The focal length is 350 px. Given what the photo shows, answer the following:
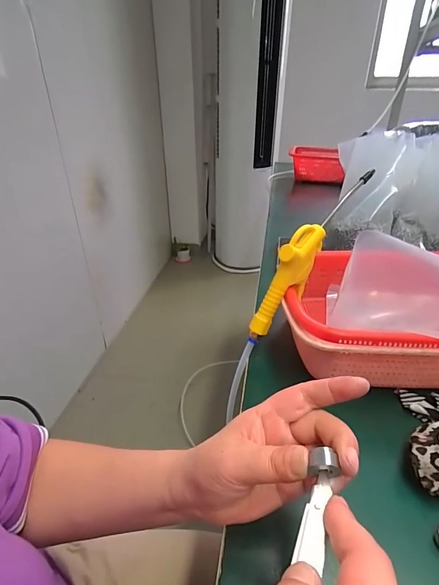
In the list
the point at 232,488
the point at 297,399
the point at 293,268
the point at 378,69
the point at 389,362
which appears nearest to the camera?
the point at 232,488

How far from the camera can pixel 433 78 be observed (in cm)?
202.0

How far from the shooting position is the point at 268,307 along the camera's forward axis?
1.297 feet

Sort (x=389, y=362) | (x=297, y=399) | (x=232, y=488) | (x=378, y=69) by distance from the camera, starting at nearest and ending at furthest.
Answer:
(x=232, y=488), (x=297, y=399), (x=389, y=362), (x=378, y=69)

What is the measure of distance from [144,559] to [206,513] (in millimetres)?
265

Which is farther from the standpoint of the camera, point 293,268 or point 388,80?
point 388,80

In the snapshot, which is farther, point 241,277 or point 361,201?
point 241,277

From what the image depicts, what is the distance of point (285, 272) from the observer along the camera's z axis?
0.383 metres

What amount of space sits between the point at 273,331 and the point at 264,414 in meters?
0.255

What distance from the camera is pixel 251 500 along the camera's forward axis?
0.226 m

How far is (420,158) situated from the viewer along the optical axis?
61.6 cm

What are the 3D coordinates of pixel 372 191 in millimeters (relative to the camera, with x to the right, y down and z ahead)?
(261, -168, 599)

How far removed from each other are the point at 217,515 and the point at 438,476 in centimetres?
18.1

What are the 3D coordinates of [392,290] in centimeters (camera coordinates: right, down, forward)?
(25.0, -0.2, 49.7)

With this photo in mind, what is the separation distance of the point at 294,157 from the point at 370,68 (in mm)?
1078

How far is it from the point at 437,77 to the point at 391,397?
2336 millimetres

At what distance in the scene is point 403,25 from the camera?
181.8 cm

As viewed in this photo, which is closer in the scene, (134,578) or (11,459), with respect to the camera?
(11,459)

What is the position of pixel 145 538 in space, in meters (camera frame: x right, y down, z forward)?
(-0.100, 0.333, 0.442)

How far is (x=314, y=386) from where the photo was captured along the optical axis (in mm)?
230

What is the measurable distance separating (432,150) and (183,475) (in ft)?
2.122

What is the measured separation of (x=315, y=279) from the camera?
19.88 inches

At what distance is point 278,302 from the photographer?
0.393 metres
